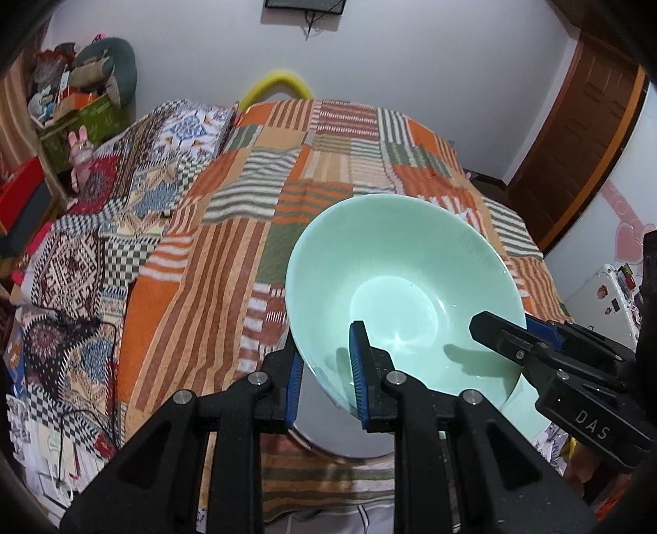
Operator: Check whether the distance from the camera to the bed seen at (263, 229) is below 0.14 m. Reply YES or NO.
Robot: NO
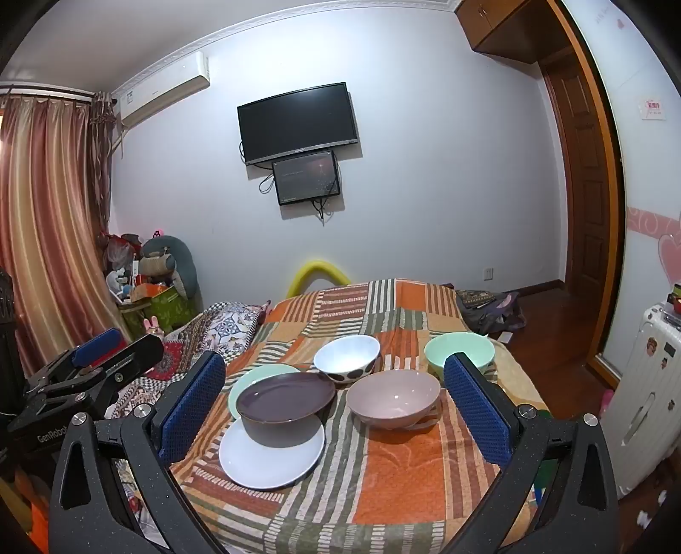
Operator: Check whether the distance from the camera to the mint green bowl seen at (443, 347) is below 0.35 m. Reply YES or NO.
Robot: NO
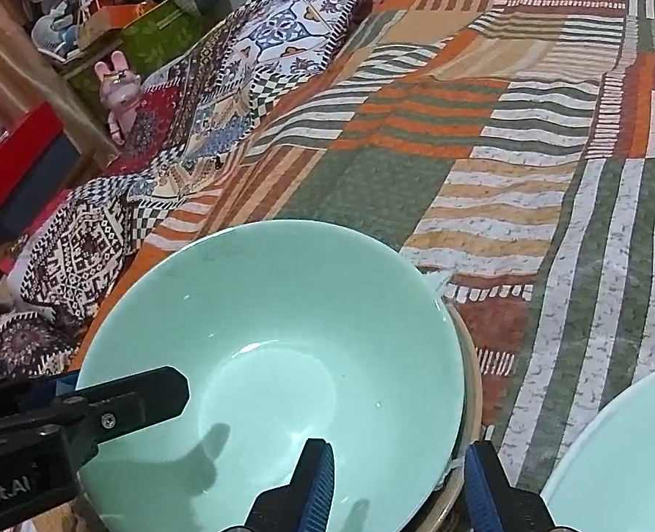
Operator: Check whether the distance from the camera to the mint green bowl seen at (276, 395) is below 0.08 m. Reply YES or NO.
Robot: NO
